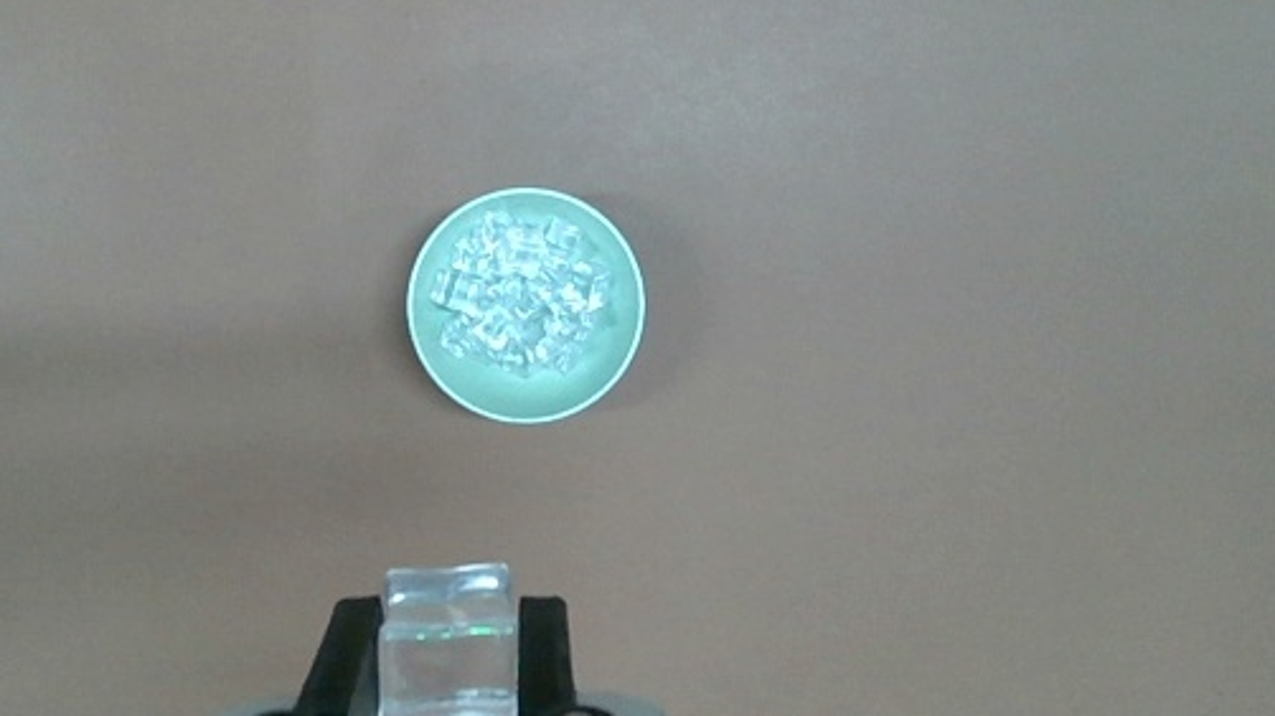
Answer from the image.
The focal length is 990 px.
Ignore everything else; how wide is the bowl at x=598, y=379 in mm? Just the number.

138

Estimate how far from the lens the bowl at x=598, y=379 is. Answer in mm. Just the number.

573

